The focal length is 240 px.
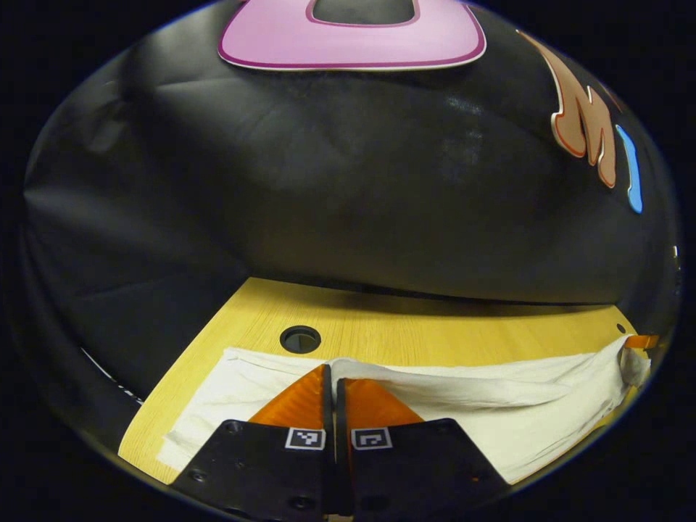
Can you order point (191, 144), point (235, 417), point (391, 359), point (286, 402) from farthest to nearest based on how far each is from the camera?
point (391, 359)
point (191, 144)
point (235, 417)
point (286, 402)

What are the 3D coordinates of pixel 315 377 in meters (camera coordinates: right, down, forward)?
(-0.019, 0.078, 0.121)

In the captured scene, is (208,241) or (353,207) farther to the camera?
(208,241)

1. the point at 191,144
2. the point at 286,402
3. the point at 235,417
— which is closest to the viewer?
the point at 286,402

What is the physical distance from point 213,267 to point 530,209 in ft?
1.546

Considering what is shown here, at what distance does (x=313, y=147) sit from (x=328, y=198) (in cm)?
6.3

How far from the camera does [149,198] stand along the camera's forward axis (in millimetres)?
222

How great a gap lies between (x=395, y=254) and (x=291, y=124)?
20.1cm

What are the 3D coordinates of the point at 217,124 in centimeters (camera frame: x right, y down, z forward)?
(-13.4, -16.4, 17.4)

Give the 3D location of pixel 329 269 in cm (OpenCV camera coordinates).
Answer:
(-2.4, 1.2, 30.5)

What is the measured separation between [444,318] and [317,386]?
11.11 inches

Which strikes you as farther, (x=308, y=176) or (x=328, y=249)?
(x=328, y=249)

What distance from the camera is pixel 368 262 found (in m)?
0.287

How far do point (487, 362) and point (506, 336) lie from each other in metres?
0.081

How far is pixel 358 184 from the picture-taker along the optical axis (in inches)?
8.68

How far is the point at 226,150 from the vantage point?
0.644ft

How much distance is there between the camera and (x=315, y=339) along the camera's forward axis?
28.3 centimetres

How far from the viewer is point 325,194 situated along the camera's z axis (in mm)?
231

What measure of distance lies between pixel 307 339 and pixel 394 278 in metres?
0.146

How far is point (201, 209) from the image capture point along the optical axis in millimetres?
255

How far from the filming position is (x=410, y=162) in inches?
7.88

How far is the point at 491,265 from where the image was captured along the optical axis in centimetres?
27.6

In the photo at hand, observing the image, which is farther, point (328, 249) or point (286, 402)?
point (328, 249)
